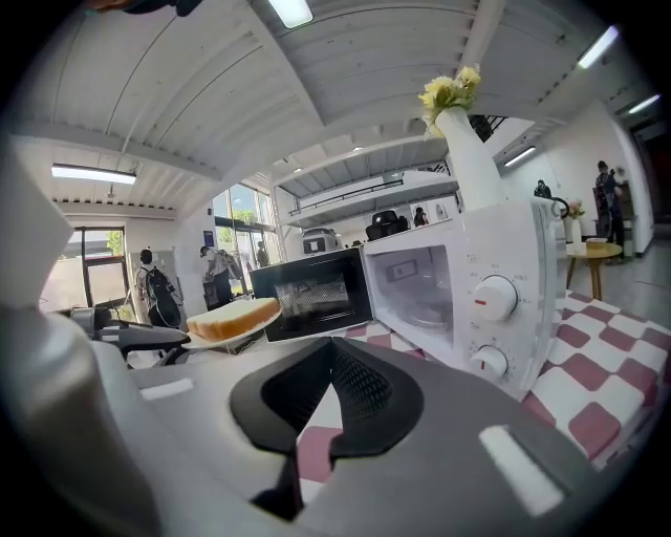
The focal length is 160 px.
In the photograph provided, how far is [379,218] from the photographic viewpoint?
1.749 metres

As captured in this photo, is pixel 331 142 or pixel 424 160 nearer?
pixel 424 160

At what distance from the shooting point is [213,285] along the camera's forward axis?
321.3cm

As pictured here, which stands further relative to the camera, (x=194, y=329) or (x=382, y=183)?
(x=382, y=183)

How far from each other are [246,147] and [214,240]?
9.936 feet

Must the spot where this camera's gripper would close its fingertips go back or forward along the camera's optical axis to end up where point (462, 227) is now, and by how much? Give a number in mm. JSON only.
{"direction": "forward", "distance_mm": 23}

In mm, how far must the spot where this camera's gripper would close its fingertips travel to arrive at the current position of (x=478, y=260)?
154

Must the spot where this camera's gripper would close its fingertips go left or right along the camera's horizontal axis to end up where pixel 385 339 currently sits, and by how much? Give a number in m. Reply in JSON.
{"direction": "right", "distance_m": 0.140}

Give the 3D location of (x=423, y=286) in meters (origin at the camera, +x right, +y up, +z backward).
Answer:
(0.314, -0.087, -0.508)

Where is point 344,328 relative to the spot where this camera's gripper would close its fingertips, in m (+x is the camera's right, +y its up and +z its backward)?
(0.042, -0.161, -0.379)

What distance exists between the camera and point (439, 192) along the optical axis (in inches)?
52.86

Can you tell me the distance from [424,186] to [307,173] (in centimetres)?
103.7

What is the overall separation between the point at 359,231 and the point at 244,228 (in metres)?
4.088

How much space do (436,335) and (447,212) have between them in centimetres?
419.3

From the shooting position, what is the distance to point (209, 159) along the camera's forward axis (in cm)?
178.9

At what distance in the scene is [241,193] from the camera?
16.997 feet

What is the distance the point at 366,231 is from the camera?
1.884 meters

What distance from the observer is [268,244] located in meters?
5.942

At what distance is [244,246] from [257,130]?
4118 mm

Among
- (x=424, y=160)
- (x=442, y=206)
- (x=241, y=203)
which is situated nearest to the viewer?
(x=424, y=160)

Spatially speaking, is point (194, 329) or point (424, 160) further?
point (424, 160)

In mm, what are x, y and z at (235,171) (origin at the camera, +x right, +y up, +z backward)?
(-1589, 1471, -2119)

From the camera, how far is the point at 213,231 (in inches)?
149.00

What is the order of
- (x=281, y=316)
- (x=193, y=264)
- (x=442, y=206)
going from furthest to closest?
(x=442, y=206)
(x=193, y=264)
(x=281, y=316)

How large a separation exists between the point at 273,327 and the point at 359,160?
151.3 cm

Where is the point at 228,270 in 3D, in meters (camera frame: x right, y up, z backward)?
(-2.719, -0.205, -3.646)

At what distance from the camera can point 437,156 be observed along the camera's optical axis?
1.346 metres
